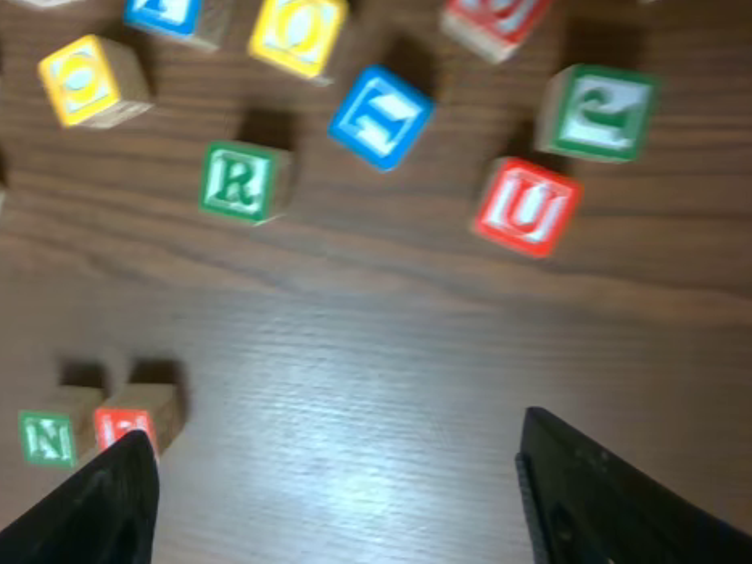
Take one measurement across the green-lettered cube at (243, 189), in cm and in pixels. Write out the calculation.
Real size ≈ 3.0 cm
Opposite edges: (238, 217), (253, 146)
Size in pixels = sqrt((253 - 238)^2 + (217 - 146)^2) = 73 px
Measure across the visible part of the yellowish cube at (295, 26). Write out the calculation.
Real size ≈ 3.1 cm
Opposite edges: (261, 14), (335, 40)
Size in pixels = sqrt((335 - 261)^2 + (40 - 14)^2) = 78 px
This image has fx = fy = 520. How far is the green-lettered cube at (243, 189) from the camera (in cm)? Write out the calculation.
Distance = focal length * real size / size in pixels = 520 * 3.0 / 73 = 21.4 cm
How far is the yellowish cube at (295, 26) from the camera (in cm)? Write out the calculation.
Distance = focal length * real size / size in pixels = 520 * 3.1 / 78 = 20.7 cm
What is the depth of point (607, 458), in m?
0.072
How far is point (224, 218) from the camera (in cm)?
25.5
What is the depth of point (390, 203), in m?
0.238
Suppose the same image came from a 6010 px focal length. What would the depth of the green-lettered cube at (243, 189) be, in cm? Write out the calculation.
Distance = focal length * real size / size in pixels = 6010 * 3.0 / 73 = 247.0 cm
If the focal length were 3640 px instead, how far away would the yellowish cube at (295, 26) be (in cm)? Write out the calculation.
Distance = focal length * real size / size in pixels = 3640 * 3.1 / 78 = 144.7 cm
